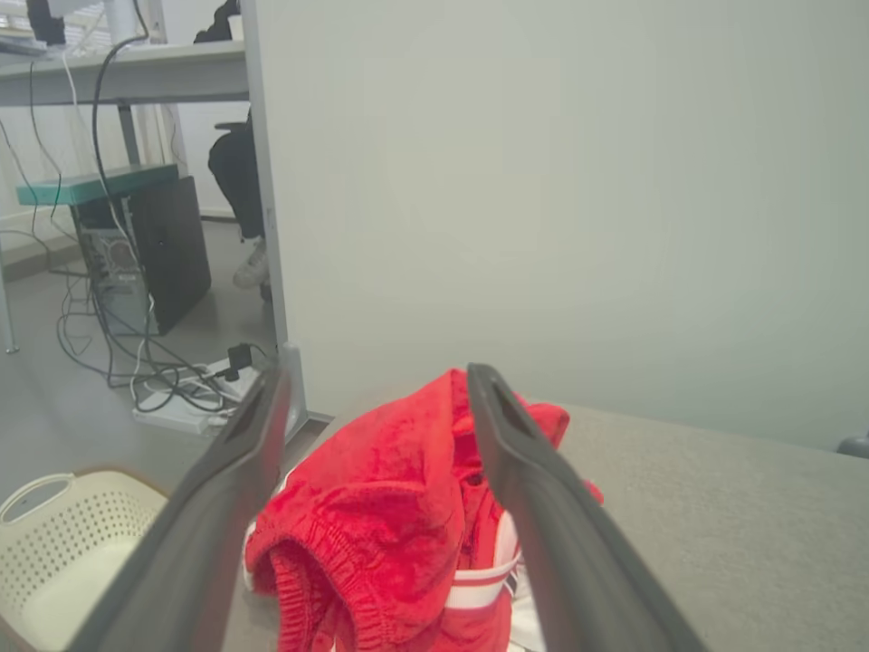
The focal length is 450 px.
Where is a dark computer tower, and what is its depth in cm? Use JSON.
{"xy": [163, 225], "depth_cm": 148.9}
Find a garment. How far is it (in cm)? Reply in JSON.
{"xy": [380, 541], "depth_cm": 22.5}
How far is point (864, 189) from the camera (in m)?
0.507
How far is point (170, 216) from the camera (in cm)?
154.4
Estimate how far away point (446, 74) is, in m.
0.607
